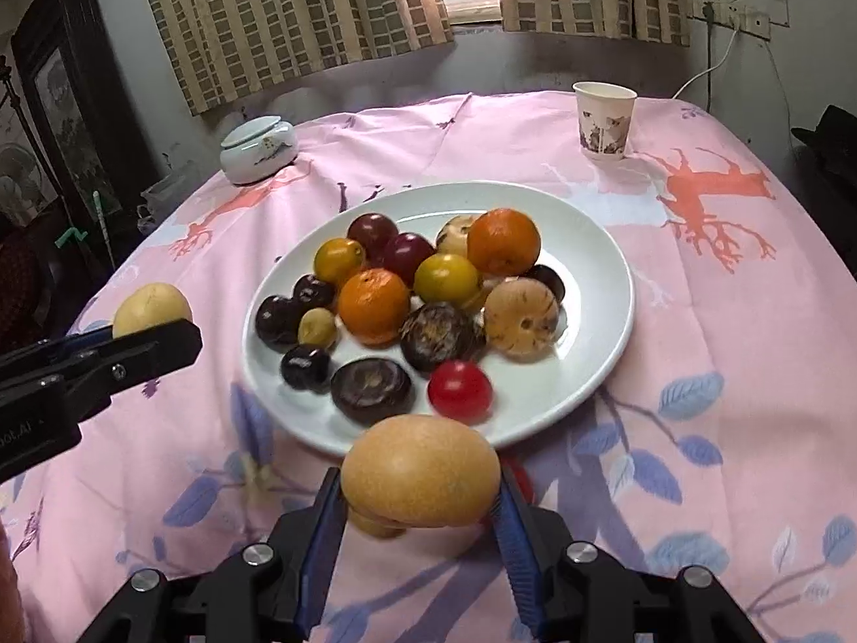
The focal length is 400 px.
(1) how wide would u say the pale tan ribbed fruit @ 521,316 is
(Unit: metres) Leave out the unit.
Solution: 0.04
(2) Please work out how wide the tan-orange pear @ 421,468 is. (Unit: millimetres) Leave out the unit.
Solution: 30
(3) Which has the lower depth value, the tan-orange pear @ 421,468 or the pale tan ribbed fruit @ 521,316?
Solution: tan-orange pear
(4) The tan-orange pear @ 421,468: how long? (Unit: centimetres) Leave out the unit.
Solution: 4
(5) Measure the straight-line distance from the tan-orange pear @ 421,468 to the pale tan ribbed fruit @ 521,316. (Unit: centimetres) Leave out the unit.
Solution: 13
